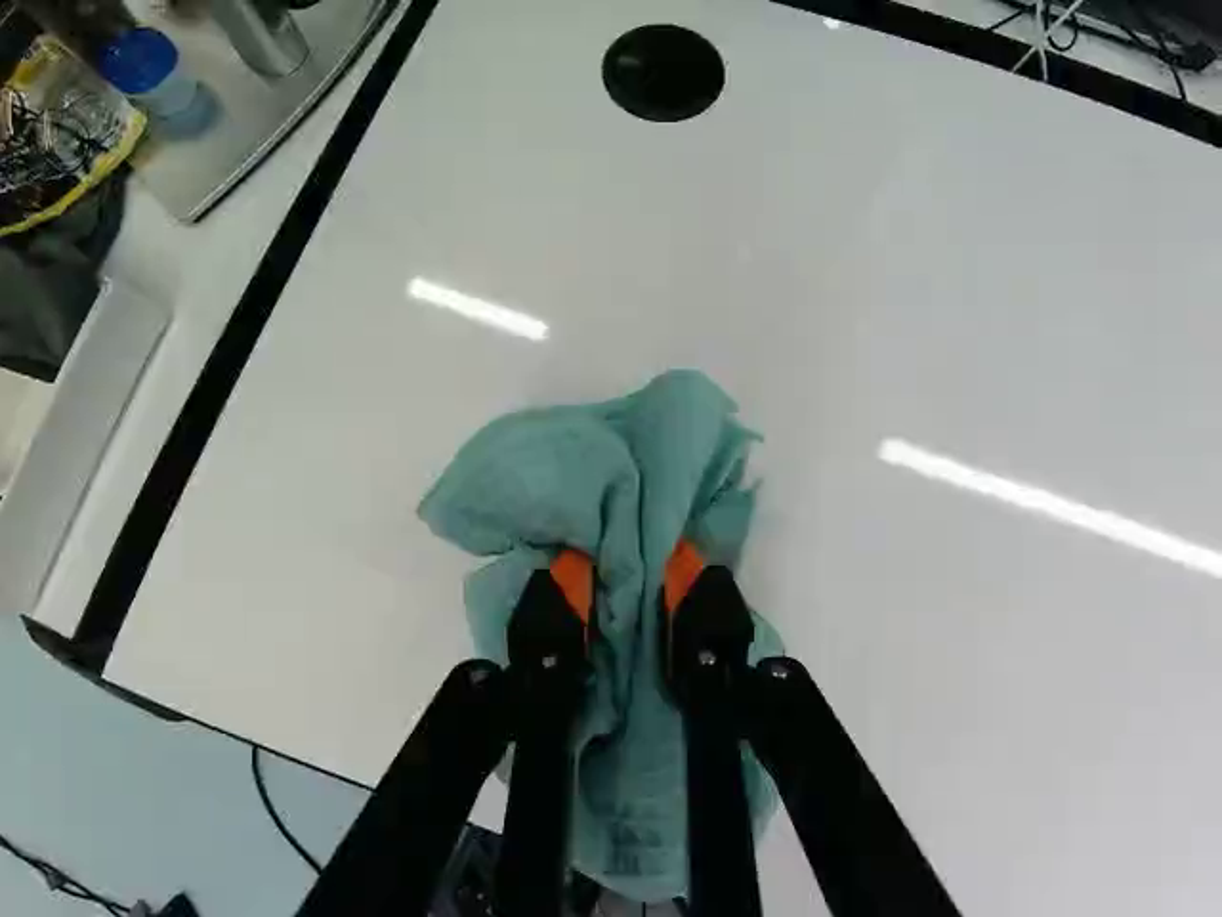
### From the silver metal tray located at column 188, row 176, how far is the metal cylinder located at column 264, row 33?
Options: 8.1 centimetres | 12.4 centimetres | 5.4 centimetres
12.4 centimetres

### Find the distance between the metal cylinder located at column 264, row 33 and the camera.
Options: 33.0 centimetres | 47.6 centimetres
33.0 centimetres

